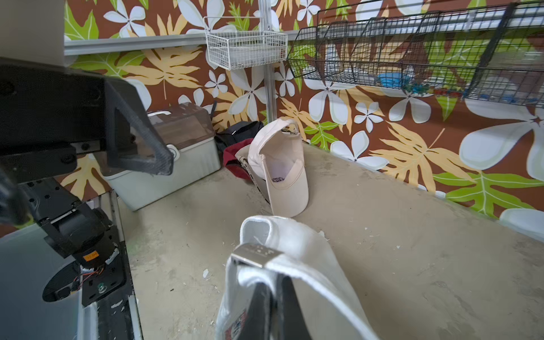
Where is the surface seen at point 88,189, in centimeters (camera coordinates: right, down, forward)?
(-60.3, 6.0, 62.9)

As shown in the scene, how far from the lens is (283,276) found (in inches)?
3.29

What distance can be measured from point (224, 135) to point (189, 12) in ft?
1.295

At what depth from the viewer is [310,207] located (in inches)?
21.21

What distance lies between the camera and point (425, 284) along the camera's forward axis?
1.172 feet

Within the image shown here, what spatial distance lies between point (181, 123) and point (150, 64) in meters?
0.226

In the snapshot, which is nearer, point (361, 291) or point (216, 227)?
point (361, 291)

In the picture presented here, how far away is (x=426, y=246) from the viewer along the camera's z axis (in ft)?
1.368

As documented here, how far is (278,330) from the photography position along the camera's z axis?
0.208ft

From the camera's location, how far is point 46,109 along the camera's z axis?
122 mm

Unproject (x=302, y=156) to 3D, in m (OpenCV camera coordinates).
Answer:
(0.097, -0.037, 0.586)

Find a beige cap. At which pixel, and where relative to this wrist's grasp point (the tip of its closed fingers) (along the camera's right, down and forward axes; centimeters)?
(282, 164), offset (3.6, -6.5, 51.0)

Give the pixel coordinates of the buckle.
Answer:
(255, 253)

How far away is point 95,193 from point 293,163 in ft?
2.211

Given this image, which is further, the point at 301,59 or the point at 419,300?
the point at 301,59

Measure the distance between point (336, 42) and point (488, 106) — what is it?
421mm

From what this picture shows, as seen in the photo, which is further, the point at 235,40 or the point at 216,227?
the point at 235,40

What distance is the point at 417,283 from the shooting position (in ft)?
1.176

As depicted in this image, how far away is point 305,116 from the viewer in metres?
0.856
